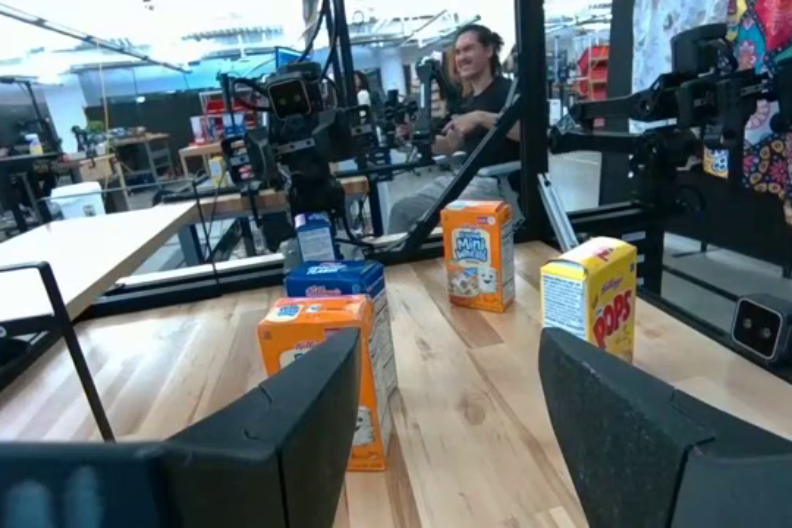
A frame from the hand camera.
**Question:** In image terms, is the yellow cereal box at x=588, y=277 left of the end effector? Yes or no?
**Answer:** No.

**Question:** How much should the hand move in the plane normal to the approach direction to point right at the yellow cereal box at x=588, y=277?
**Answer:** 111 millimeters to the right, 64 millimeters down.

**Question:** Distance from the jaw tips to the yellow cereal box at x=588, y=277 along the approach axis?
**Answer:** 213 millimeters.

